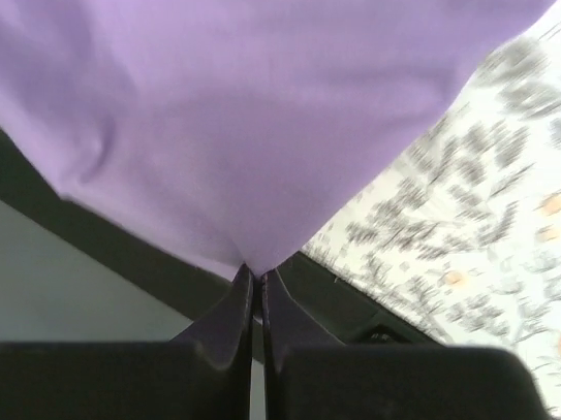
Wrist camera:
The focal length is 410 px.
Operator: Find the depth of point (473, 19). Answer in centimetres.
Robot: 17.4 cm
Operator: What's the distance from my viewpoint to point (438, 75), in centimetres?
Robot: 18.8 cm
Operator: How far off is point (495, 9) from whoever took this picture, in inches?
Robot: 6.7 in
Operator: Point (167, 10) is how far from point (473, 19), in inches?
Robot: 5.3 in
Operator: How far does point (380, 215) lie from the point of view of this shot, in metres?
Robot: 0.235 m
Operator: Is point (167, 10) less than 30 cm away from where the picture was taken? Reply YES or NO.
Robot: YES
